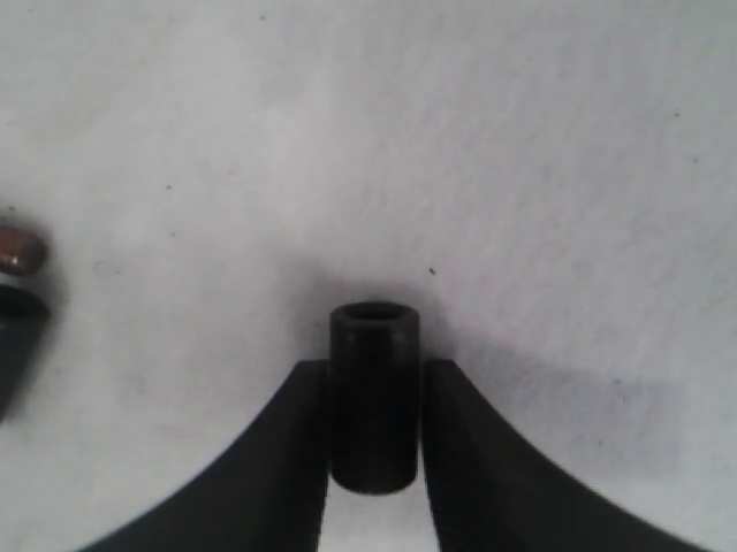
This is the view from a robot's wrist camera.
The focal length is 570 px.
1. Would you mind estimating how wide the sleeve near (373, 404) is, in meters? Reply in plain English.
To grasp the sleeve near (373, 404), the gripper must open about 0.016 m.
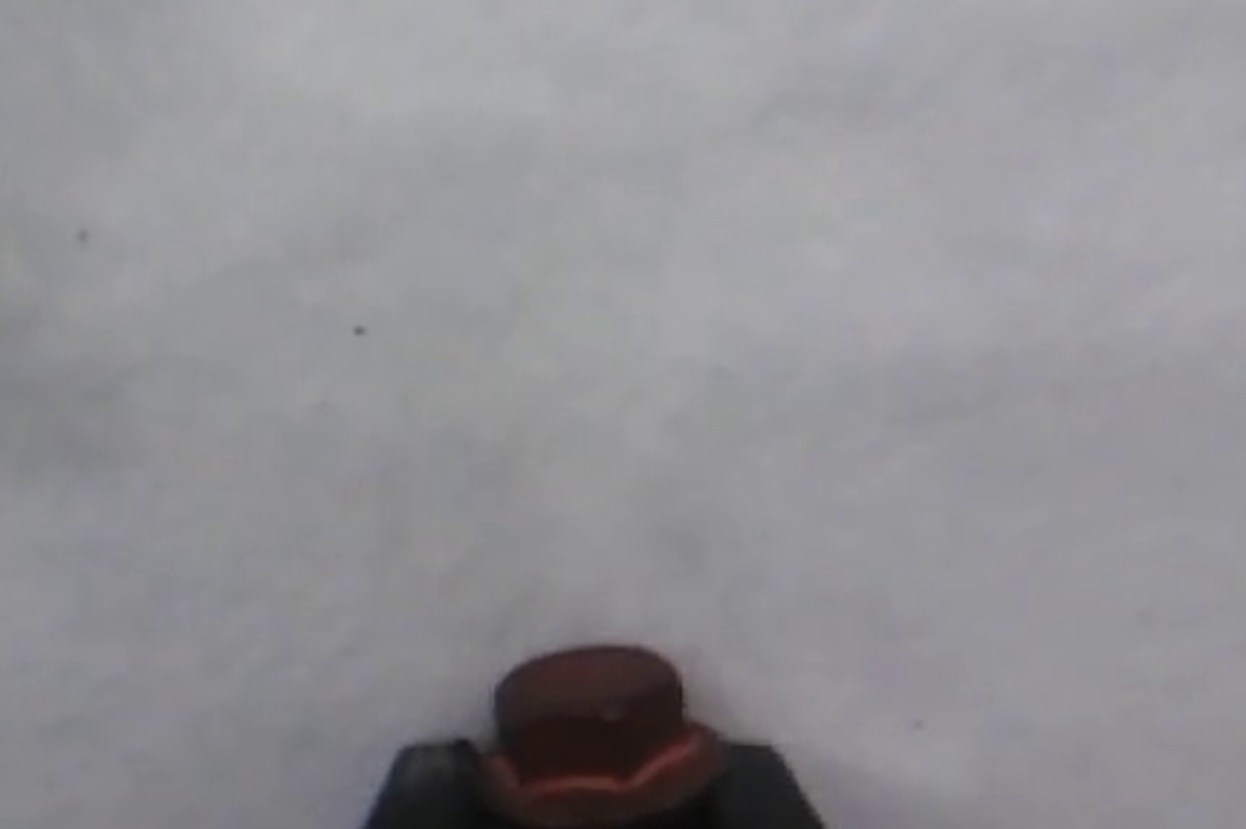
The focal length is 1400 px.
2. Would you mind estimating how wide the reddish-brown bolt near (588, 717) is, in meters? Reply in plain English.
To grasp the reddish-brown bolt near (588, 717), the gripper must open about 0.016 m.
